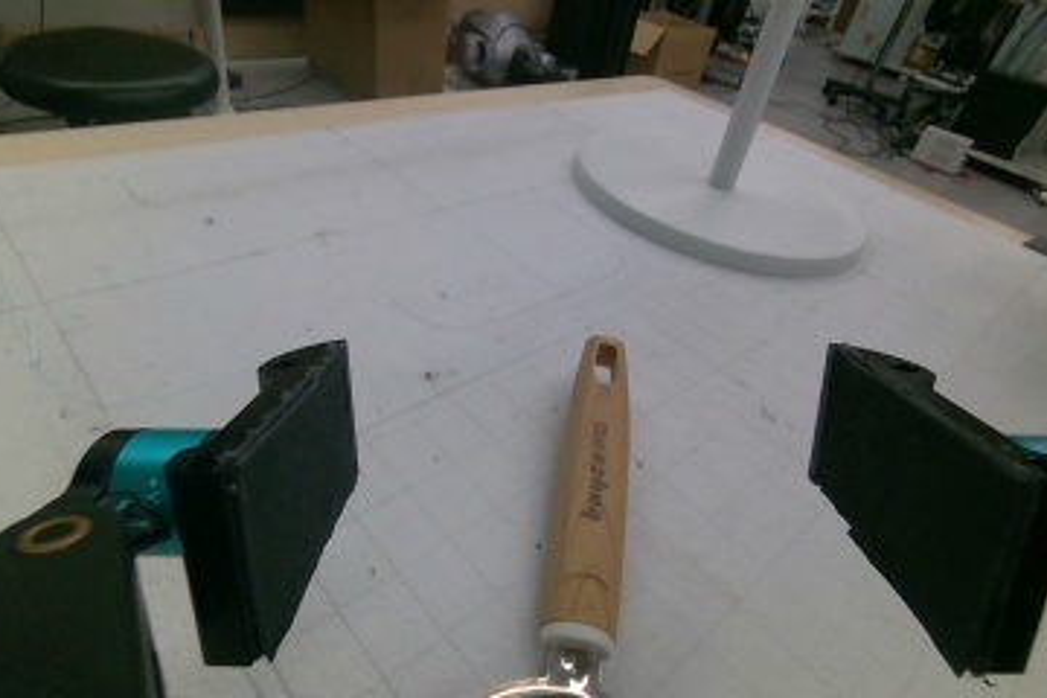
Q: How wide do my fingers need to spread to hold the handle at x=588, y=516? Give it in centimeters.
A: About 2.1 centimeters.
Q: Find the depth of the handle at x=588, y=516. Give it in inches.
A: Around 7.5 inches.
